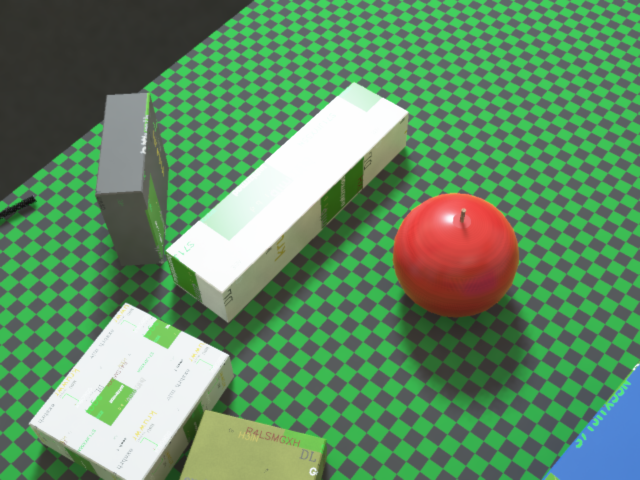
From the lens, the bolt at column 17, row 206 is about 58.2 cm away.
The distance between the lens and the box at column 134, row 398 is 47.4 cm.
The depth of the surface at column 574, row 156 is 60.7 cm.
The distance from the bolt at column 17, row 206 to the surface at column 218, row 348 is 18.0 cm.
Of the surface at column 57, row 11 and the surface at column 197, row 168, the camera is farther from the surface at column 57, row 11.
